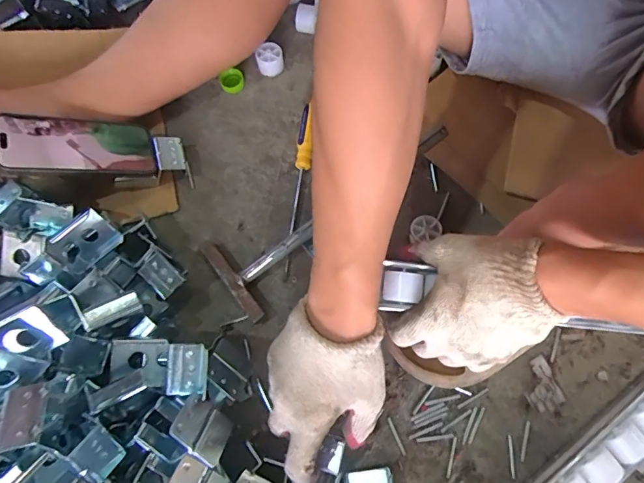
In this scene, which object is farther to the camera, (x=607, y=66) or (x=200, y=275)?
(x=200, y=275)

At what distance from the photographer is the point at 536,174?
485 millimetres

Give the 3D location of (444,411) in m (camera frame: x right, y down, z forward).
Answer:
(0.125, 0.173, 0.438)

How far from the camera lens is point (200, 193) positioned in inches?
20.87

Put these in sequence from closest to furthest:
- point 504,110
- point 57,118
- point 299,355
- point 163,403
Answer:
point 299,355
point 163,403
point 57,118
point 504,110

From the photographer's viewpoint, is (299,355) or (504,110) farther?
(504,110)

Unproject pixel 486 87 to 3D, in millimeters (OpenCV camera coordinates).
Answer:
(204, -191, 529)

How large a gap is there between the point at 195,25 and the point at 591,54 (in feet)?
1.347

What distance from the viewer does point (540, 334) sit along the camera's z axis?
0.335 metres

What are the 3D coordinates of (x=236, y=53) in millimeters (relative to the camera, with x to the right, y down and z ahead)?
(-105, -232, 539)

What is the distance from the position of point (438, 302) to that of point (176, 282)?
0.872ft

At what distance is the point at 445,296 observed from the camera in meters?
0.336

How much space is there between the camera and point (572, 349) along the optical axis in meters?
0.450

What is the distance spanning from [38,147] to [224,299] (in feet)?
0.804

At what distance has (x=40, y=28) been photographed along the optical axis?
54.1 centimetres

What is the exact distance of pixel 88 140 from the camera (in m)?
0.488

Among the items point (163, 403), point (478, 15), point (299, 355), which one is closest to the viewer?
point (299, 355)

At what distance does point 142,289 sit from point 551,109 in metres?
0.523

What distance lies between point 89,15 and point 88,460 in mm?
527

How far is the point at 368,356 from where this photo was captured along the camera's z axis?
346 millimetres

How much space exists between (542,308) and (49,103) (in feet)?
1.751

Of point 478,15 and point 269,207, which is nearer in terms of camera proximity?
point 478,15

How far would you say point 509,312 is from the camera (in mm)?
318
